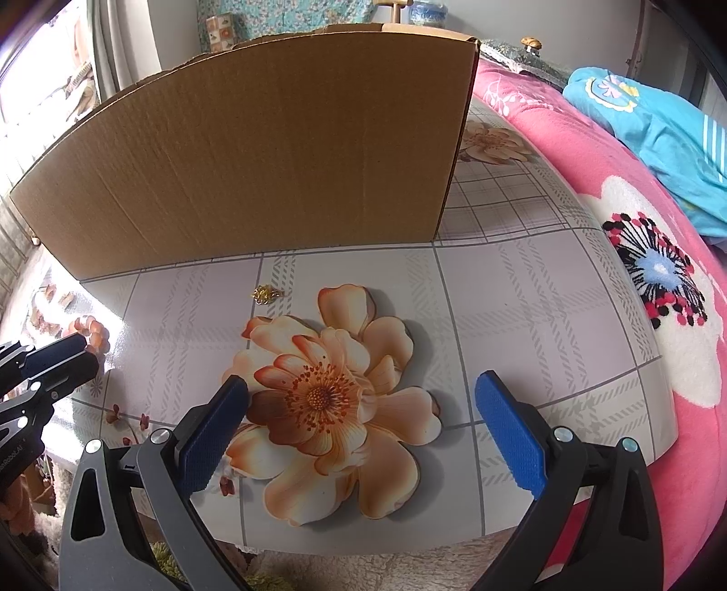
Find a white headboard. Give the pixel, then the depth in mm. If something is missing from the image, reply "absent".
absent
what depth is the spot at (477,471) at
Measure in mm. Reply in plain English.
I'd estimate 93 millimeters.
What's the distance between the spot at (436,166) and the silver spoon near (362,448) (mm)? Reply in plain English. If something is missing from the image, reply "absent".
absent
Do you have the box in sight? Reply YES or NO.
YES
